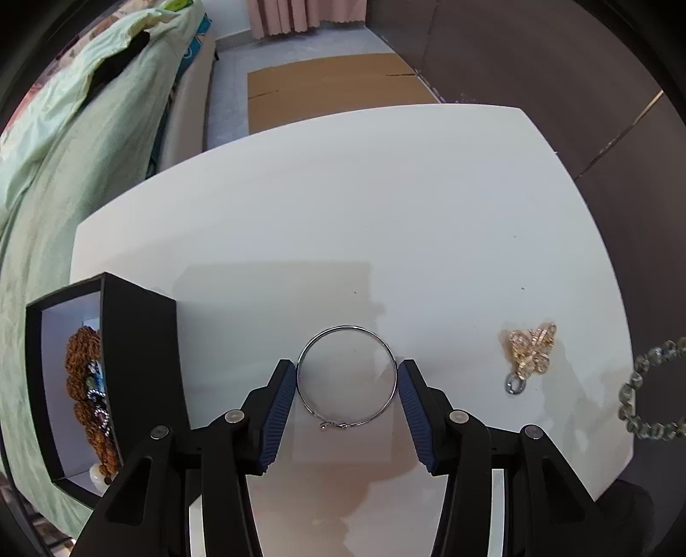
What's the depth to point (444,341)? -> 12.8 centimeters
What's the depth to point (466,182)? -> 14.6 centimeters
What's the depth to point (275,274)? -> 13.4 centimeters
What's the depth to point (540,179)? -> 14.8 centimeters
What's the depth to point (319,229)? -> 13.9 centimeters
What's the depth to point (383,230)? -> 14.0 centimeters
